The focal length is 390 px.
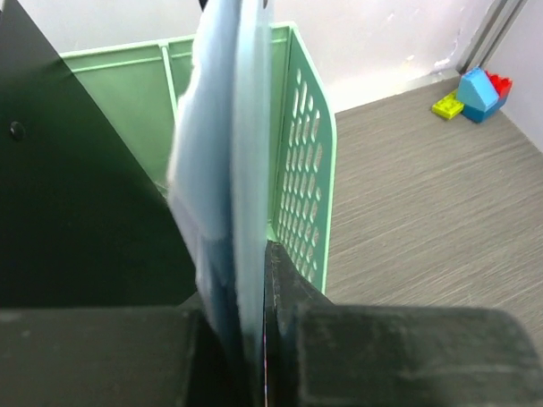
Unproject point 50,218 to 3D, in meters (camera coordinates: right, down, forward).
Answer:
(-0.100, 0.007, 0.172)

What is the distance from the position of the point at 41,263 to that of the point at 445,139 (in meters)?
0.544

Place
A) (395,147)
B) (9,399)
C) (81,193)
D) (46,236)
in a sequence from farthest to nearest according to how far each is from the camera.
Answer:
1. (395,147)
2. (81,193)
3. (46,236)
4. (9,399)

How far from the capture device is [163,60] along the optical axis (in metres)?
0.235

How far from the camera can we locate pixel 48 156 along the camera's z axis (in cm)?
18.1

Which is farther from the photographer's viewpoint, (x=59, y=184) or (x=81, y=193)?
(x=81, y=193)

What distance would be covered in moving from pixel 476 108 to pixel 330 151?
45.3 centimetres

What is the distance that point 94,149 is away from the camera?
0.760ft

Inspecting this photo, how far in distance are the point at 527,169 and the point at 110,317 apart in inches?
24.79

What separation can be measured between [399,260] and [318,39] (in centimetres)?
29.3

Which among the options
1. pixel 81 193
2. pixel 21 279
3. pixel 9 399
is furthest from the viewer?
pixel 81 193

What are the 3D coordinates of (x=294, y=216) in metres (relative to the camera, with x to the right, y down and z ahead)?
(0.018, 0.011, 0.307)

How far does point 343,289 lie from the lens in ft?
1.444

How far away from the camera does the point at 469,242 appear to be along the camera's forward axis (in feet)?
1.565

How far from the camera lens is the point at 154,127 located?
0.921 ft

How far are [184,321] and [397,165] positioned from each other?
53.2 centimetres

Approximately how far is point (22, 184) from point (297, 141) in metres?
0.166

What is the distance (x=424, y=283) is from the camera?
0.448 meters

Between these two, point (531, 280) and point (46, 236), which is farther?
point (531, 280)

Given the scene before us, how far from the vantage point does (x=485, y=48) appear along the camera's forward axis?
62.0 cm

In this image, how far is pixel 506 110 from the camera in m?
0.595

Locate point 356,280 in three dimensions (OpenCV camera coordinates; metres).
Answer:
(0.098, 0.089, 0.447)

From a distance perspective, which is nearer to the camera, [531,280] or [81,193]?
[81,193]
